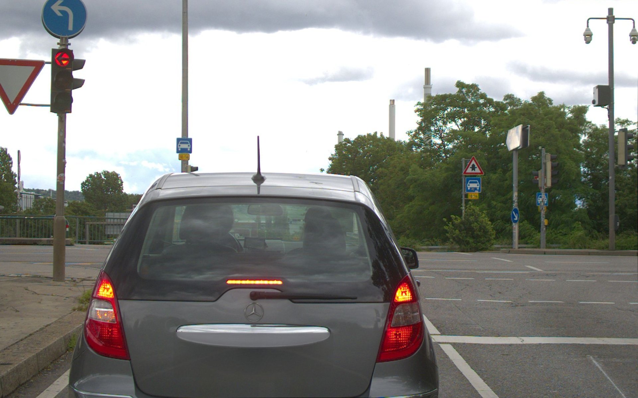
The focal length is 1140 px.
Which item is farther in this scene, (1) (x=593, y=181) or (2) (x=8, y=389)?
(1) (x=593, y=181)

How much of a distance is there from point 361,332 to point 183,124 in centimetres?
3875

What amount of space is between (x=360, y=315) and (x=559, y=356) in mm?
5779

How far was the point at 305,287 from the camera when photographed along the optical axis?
5489mm

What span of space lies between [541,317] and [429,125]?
6104cm

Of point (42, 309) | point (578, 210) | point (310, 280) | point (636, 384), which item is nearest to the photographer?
point (310, 280)

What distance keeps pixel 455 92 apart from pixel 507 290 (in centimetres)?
5704

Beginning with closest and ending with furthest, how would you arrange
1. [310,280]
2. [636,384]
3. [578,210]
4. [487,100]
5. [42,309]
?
[310,280] < [636,384] < [42,309] < [578,210] < [487,100]

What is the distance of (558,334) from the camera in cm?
1209

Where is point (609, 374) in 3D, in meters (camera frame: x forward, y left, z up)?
(9.46, -2.43, -1.49)

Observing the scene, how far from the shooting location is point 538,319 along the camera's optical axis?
44.2 ft

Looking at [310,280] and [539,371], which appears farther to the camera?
[539,371]

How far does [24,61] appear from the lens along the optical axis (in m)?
15.3

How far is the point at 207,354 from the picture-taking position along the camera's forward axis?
5051mm

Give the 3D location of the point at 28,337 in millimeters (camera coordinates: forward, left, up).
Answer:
(9810, 2483, -1221)

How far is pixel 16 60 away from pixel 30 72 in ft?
0.79

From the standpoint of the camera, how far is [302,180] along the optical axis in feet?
18.8

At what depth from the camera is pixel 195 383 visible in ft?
16.5

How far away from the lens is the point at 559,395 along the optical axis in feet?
27.6

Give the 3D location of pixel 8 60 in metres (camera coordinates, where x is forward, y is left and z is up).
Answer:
(15.04, 4.07, 1.77)

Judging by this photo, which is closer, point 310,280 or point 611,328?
point 310,280

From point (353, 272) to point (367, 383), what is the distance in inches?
20.1

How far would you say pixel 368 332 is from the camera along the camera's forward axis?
5.10 m
